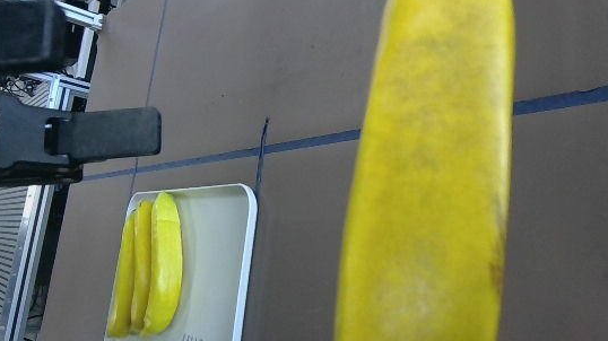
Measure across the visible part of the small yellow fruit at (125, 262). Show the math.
Physical size ≈ 17.5 cm
Edge pixels: (117, 336), (132, 213)
Apparent size = √((132 - 117)² + (336 - 213)²) = 124 px
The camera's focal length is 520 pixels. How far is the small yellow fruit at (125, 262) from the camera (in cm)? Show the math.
Distance = focal length · physical size / apparent size = 520 · 17.5 / 124 = 73.4 cm
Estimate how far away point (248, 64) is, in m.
0.683
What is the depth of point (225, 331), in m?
0.582
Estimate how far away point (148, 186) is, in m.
0.843
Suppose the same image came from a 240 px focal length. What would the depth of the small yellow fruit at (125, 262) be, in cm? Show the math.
Distance = focal length · physical size / apparent size = 240 · 17.5 / 124 = 33.9 cm
